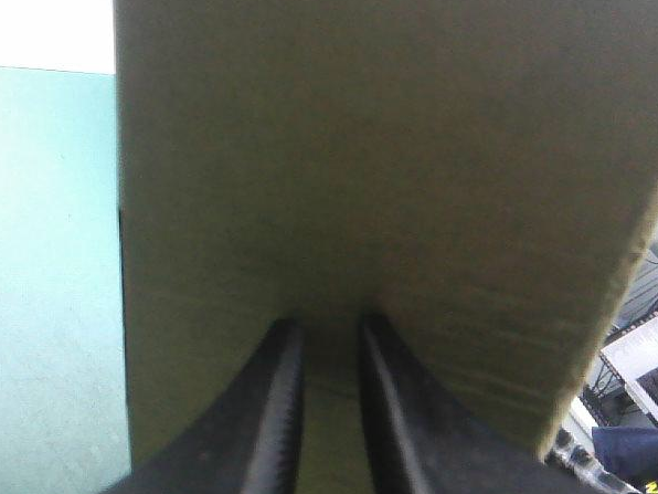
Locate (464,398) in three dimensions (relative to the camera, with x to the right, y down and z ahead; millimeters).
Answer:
(29, 32, 121)

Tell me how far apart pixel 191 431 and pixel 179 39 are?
0.237ft

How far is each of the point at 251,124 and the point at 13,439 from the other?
0.393 meters

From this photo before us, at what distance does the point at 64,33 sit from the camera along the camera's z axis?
2.428 feet

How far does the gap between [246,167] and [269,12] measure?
0.031 m

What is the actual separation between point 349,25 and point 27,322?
1.495 ft

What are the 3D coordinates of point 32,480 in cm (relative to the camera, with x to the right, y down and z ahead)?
(-20.6, 16.2, 39.3)

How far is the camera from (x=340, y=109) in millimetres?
103

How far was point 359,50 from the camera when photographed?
0.319ft

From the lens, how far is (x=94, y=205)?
59.9 centimetres

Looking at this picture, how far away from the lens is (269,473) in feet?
0.232

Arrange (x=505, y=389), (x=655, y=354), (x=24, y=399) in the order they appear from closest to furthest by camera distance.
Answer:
(x=505, y=389) < (x=24, y=399) < (x=655, y=354)

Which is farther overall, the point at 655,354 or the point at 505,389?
the point at 655,354

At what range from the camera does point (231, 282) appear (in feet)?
0.410

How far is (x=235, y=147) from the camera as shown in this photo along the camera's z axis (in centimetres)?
11.1

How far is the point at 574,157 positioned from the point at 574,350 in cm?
4.1

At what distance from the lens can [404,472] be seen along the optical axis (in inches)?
2.67

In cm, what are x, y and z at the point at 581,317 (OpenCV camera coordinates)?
(4.9, 1.4, 10.8)

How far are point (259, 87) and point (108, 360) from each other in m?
0.451

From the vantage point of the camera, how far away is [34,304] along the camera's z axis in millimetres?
475

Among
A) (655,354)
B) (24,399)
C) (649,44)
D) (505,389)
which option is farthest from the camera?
(655,354)

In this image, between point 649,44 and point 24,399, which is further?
point 24,399

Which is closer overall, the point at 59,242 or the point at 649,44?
the point at 649,44
